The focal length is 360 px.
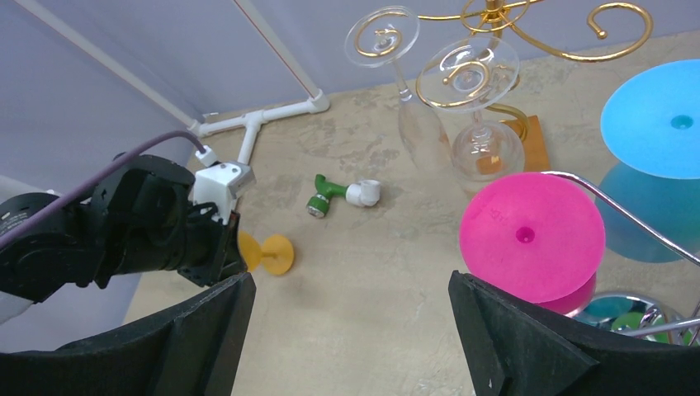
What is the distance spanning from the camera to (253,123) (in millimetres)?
866

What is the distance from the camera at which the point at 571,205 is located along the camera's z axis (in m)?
0.195

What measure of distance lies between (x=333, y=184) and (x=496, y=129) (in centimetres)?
40.0

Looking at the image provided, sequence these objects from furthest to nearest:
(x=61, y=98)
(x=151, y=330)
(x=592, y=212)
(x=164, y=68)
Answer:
1. (x=164, y=68)
2. (x=61, y=98)
3. (x=592, y=212)
4. (x=151, y=330)

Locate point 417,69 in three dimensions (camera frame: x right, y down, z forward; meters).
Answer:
(0.124, -0.272, 0.731)

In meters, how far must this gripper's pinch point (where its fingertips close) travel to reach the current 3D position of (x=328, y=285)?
0.492

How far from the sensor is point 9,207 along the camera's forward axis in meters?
0.298

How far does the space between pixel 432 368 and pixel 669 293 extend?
12.08 inches

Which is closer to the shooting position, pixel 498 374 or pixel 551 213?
pixel 498 374

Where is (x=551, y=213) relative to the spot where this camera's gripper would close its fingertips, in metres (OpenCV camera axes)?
(0.111, -0.020, 0.051)

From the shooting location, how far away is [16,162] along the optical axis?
65.8cm

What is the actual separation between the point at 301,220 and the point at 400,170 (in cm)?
21.7

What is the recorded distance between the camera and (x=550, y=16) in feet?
1.900

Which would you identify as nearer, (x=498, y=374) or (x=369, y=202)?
(x=498, y=374)

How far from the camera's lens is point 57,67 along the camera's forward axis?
0.717 metres

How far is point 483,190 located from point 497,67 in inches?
3.68

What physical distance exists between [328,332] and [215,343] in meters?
0.508

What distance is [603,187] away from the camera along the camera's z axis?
29.1cm

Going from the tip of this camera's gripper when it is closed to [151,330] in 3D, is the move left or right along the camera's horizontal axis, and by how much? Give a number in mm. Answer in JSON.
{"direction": "left", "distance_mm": 45}

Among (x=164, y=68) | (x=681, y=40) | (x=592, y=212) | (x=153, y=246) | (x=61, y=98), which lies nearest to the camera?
(x=592, y=212)

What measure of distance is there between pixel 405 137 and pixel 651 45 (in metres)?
0.474

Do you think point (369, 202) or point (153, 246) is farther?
point (369, 202)

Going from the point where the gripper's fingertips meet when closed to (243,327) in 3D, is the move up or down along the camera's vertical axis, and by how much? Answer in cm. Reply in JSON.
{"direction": "down", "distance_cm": 2.1}

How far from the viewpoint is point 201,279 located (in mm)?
432

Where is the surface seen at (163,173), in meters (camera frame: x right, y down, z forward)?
(-0.181, -0.027, 0.334)

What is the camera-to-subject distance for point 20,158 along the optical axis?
663mm

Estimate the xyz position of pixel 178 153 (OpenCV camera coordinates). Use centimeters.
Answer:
(-47.7, -13.2, 95.6)
